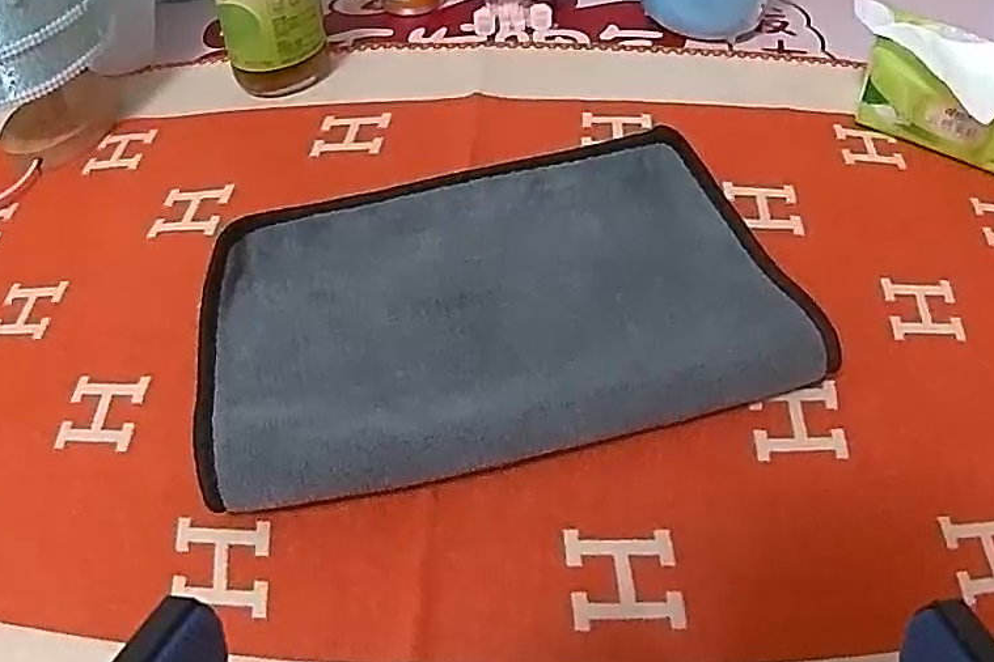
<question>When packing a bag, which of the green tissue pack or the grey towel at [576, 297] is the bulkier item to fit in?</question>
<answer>the grey towel</answer>
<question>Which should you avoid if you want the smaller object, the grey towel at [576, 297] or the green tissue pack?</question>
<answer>the grey towel</answer>
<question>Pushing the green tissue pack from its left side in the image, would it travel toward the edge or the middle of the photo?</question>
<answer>the edge</answer>
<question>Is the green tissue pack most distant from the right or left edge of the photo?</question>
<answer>left</answer>
